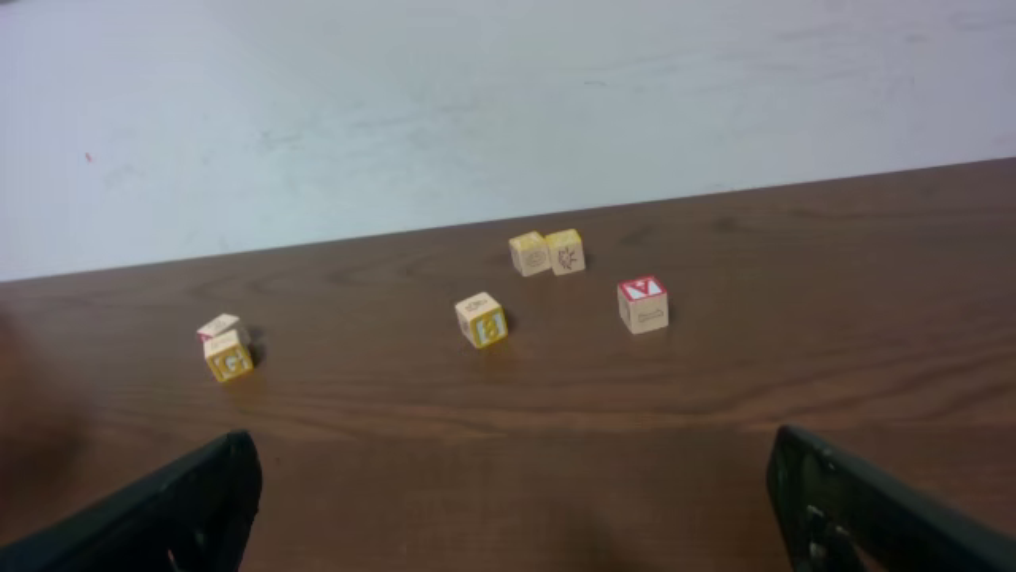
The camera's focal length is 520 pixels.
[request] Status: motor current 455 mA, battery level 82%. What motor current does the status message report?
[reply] 455 mA.
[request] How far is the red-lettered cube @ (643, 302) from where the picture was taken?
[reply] 0.374 m
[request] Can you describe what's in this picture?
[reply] Several small lettered blocks are scattered on a dark wooden surface in front of a pale wall, with dark gripper fingers at the lower edges.
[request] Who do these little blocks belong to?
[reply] The photo can't show who owns the blocks.
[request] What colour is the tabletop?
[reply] The tabletop is dark brown.
